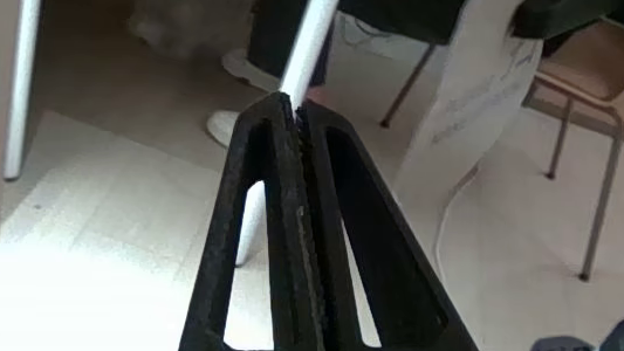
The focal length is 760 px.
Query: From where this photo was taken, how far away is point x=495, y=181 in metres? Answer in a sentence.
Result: It's roughly 1.95 metres from the lens.
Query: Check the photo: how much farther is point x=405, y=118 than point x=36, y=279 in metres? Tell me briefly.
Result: Approximately 0.82 metres.
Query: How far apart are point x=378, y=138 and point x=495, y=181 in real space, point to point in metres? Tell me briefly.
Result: Best guess: 0.31 metres.
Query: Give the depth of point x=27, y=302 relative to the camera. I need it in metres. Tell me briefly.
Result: Approximately 1.22 metres.
